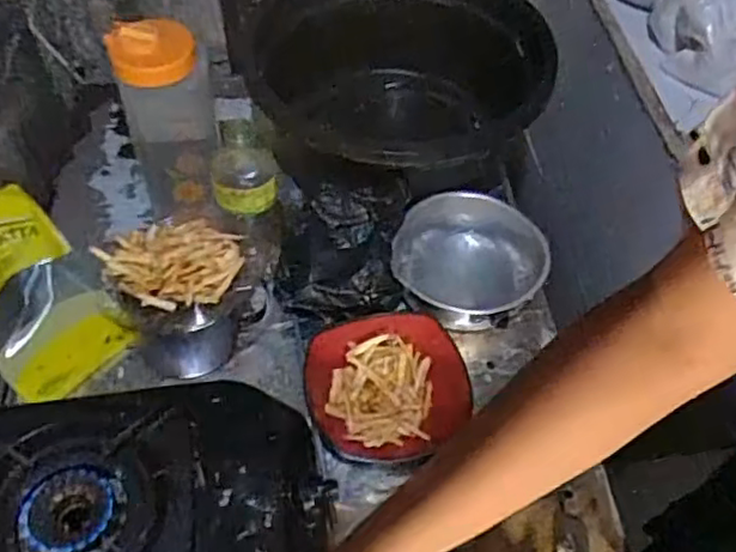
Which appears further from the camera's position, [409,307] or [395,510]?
[409,307]

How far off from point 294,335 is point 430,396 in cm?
19.2

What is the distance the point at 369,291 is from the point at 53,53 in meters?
0.69

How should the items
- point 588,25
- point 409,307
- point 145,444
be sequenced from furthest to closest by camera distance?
1. point 588,25
2. point 409,307
3. point 145,444

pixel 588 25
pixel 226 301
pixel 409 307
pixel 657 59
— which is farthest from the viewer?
pixel 588 25

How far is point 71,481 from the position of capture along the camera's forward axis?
661 millimetres

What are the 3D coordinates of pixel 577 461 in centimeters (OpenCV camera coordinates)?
(12.1, 10.7, 41.0)

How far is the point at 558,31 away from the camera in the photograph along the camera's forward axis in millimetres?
1132

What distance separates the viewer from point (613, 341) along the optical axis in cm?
39.0

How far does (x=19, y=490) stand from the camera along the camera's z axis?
64.9 cm

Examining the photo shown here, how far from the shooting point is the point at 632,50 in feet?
3.36

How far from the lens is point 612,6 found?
1.08m

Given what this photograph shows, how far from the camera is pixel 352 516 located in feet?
2.54

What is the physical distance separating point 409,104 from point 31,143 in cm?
58.3

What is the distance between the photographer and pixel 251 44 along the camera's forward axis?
1104 mm

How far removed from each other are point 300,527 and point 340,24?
0.77 m

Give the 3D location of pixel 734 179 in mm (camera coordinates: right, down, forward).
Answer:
(159, -42, 310)

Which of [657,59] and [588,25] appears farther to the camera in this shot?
[588,25]

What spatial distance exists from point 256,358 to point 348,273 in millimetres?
157

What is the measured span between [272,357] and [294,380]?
43 mm

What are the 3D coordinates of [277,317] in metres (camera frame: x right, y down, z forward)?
(-0.116, 0.053, 0.903)

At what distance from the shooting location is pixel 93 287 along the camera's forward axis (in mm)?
891

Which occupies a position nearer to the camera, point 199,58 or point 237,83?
point 199,58
